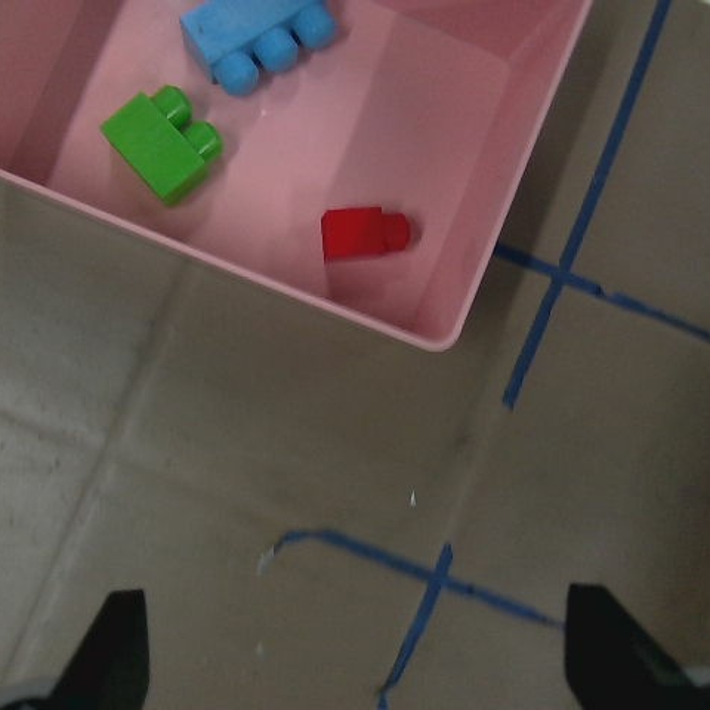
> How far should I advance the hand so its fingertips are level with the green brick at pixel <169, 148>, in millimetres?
About 307 mm.
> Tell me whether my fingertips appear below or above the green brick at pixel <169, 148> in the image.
Below.
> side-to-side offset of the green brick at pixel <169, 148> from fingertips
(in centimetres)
10.0 cm to the left.
